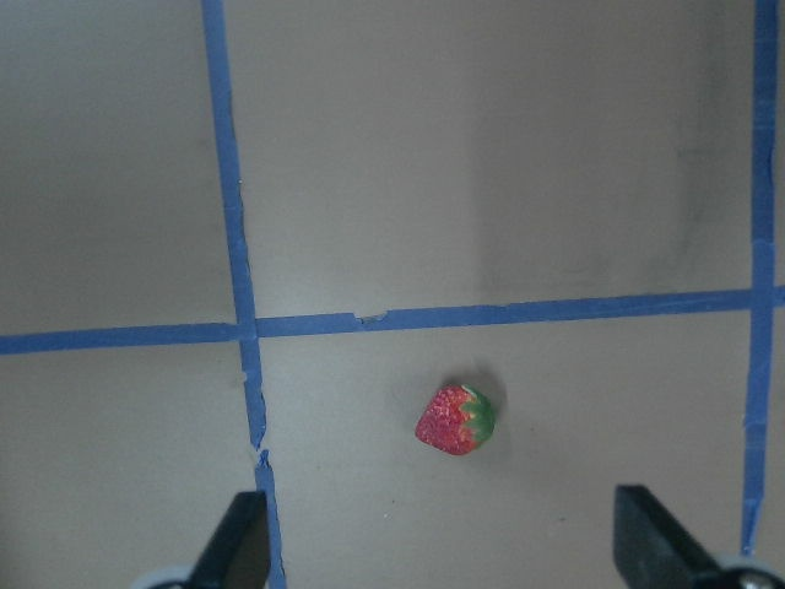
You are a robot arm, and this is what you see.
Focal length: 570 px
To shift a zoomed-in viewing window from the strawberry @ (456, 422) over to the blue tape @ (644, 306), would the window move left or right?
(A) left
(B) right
B
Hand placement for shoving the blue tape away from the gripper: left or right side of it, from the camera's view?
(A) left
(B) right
A
